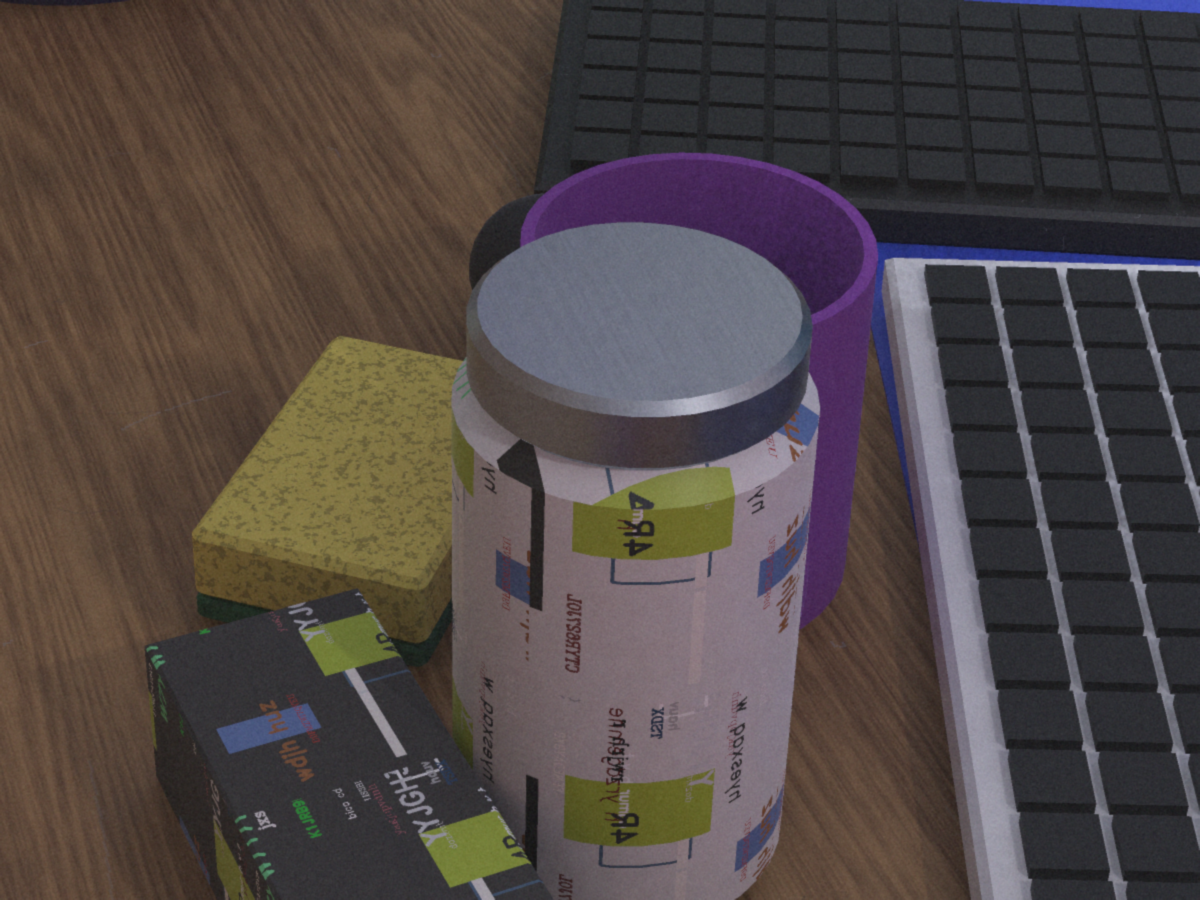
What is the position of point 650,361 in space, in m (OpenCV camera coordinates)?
(0.009, -0.016, 0.475)

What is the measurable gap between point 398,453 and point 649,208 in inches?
3.23

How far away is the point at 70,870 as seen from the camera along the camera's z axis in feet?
1.81

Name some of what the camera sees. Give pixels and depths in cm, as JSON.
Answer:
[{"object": "jar", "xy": [632, 555], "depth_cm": 47.9}]

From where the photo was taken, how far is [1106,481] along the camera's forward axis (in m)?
0.64

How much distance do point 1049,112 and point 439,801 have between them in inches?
14.00

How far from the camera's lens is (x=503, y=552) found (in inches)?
19.31

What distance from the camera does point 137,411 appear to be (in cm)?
68.4

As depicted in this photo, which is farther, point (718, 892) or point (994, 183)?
point (994, 183)

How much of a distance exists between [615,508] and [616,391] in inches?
0.84

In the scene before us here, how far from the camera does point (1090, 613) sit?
0.60 m

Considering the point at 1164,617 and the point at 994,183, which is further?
the point at 994,183

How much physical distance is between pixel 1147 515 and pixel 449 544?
164 millimetres

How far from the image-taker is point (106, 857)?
556 millimetres

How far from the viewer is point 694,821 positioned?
1.711ft

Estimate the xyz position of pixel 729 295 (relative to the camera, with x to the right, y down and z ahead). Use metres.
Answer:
(0.024, -0.028, 0.493)

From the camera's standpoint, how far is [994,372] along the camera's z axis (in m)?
0.68
